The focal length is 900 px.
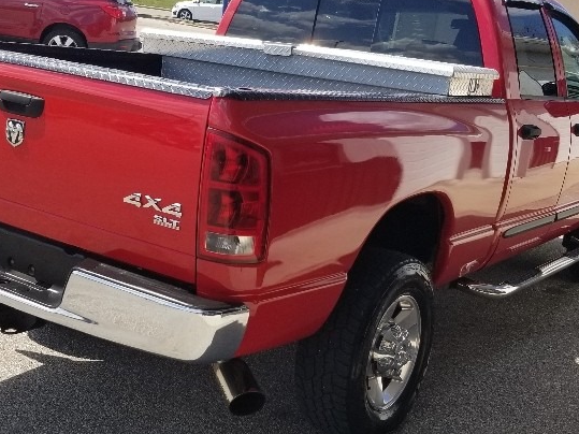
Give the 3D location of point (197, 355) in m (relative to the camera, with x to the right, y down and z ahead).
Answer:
(-0.29, 0.43, 2.81)

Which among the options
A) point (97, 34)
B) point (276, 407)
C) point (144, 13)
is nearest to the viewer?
point (276, 407)

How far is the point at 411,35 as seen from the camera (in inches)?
183

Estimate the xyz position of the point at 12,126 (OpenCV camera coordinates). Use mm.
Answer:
(-998, -327, 3216)

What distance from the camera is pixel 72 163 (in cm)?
307

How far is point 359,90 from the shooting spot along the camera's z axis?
4512mm

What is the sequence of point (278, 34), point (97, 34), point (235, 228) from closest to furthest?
point (235, 228) < point (278, 34) < point (97, 34)

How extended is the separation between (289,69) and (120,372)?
179 centimetres

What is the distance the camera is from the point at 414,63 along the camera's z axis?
4320 millimetres

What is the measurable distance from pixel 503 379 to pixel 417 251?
0.94 meters

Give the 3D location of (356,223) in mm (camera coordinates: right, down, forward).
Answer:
(243, 25, 3267)

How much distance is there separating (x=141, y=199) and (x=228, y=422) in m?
1.28

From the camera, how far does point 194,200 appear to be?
9.18 feet

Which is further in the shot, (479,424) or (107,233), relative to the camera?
(479,424)

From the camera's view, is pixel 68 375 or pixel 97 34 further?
pixel 97 34

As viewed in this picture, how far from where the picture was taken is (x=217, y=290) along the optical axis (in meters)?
2.86

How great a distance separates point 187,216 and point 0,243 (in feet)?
3.19

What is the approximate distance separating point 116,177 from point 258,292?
60cm

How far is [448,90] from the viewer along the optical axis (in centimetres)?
408

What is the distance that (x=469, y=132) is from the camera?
396cm

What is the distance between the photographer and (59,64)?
3098 millimetres

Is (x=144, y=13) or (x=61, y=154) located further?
(x=144, y=13)

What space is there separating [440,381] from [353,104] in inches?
70.3
